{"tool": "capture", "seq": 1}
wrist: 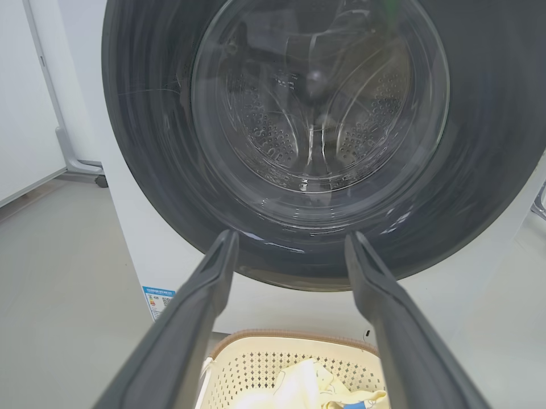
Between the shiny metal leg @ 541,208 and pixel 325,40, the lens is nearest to pixel 325,40.
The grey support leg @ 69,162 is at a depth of 109.7 cm.
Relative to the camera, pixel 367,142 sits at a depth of 35.6 cm.
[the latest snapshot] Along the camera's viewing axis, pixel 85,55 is 31.1 cm out.
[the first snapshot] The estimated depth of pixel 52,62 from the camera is 93.4 cm.
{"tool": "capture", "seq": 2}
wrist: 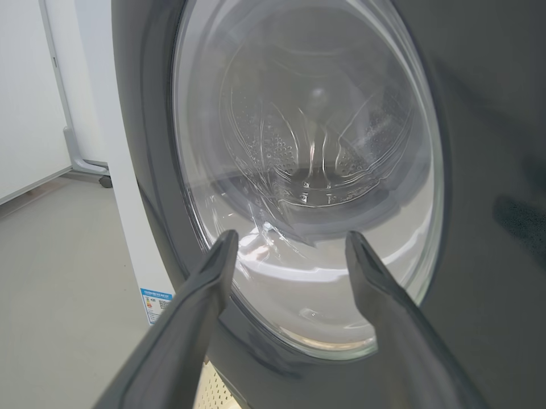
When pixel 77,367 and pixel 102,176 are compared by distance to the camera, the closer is pixel 77,367.
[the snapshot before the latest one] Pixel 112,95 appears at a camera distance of 31.2 cm.
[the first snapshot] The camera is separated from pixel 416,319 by 6.5 cm.
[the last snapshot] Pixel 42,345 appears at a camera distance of 56.5 cm.
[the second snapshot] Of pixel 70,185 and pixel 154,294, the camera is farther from pixel 70,185.
